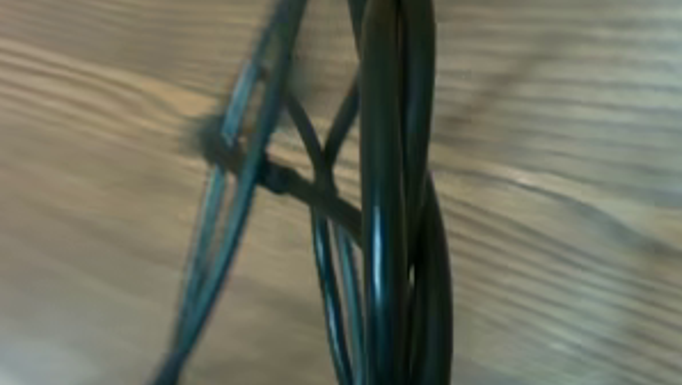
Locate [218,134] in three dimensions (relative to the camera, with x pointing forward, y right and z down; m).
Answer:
(0.324, -0.051, -0.025)

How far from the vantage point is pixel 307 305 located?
0.302 metres

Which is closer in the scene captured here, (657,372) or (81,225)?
(657,372)

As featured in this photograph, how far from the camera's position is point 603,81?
0.795 ft

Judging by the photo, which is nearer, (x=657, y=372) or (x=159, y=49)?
(x=657, y=372)

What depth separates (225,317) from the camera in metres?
0.323

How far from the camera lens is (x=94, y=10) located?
36.0 centimetres

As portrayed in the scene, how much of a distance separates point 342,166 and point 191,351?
110 mm

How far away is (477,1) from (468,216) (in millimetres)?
78

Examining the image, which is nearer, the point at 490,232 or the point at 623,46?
the point at 623,46

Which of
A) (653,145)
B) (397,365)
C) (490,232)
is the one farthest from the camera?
(490,232)

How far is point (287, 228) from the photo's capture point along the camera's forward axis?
30.7 cm

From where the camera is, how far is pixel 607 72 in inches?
9.50

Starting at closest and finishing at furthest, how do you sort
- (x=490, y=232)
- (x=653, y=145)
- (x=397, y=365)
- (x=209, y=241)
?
(x=397, y=365)
(x=653, y=145)
(x=490, y=232)
(x=209, y=241)

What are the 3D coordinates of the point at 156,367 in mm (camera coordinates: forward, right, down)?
(343, -80, 78)

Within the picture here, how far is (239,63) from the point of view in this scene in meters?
0.319

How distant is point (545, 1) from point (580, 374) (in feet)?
0.425

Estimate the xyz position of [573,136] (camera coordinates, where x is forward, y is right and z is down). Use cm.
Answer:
(24.8, 8.0, -1.9)

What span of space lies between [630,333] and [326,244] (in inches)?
4.70

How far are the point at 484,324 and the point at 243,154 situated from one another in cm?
12.3

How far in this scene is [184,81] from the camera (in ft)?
1.094

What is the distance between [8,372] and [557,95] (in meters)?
0.304

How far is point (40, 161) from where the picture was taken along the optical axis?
1.245 feet
